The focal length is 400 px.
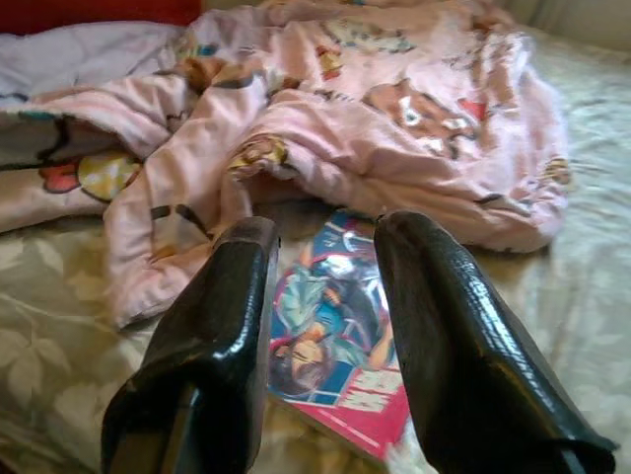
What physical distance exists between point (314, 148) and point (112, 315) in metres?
0.237

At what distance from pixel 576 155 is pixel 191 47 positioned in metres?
0.670

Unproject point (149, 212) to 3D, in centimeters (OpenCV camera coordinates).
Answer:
(-14.7, -1.8, 36.3)

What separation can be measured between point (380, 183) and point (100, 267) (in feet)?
0.939

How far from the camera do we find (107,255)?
33.9cm

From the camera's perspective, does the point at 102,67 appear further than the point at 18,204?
Yes

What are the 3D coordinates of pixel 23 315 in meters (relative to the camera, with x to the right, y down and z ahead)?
(-0.237, 0.068, 0.329)

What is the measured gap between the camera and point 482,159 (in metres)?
0.564

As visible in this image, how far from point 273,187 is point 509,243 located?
26.4 cm

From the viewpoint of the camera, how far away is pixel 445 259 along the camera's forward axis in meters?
0.069

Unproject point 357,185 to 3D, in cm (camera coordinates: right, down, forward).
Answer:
(4.9, -5.1, 43.0)

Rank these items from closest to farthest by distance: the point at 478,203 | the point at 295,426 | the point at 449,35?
1. the point at 295,426
2. the point at 478,203
3. the point at 449,35

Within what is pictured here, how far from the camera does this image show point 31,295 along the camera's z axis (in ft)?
1.103

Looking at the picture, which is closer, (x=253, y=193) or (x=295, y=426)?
(x=295, y=426)

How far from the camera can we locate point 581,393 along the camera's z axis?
341 millimetres

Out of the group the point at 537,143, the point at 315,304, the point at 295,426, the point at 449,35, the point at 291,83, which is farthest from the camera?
the point at 449,35

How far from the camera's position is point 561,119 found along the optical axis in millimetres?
689

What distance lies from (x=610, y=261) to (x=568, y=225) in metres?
0.064

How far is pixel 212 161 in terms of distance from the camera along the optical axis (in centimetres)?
39.3

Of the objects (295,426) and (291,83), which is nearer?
(295,426)

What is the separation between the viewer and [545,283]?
0.430 m

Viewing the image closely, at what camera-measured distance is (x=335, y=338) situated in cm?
33.1

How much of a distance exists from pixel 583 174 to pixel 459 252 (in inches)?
27.26
